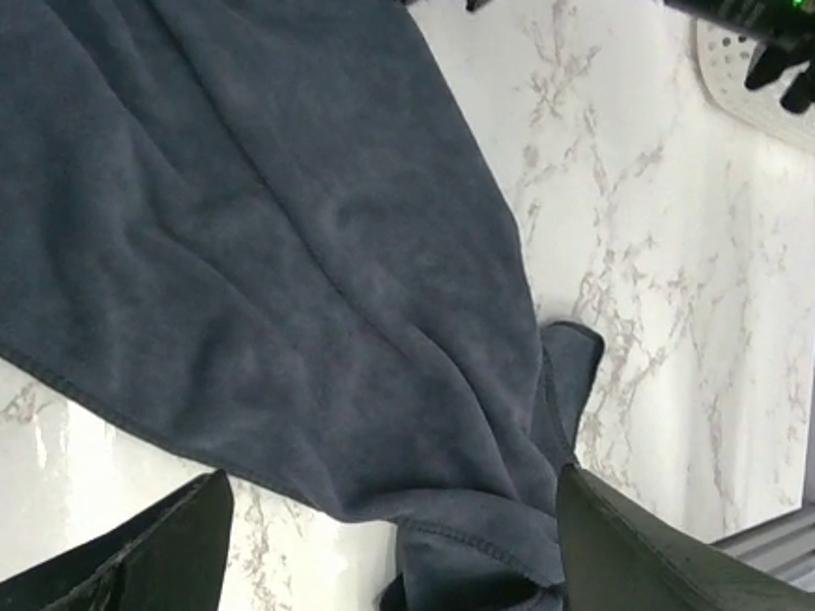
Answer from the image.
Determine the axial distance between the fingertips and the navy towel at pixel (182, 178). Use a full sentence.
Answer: Counting only the direction the gripper points, the navy towel at pixel (182, 178) is ahead of the jaw tips by 17.0 centimeters.
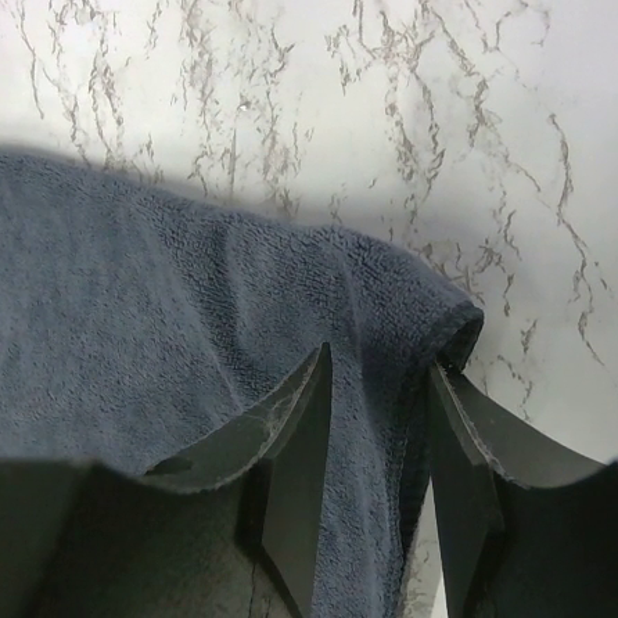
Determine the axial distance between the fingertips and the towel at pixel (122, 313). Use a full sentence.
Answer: Counting only the direction the gripper points, the towel at pixel (122, 313) is ahead of the jaw tips by 5.0 centimeters.
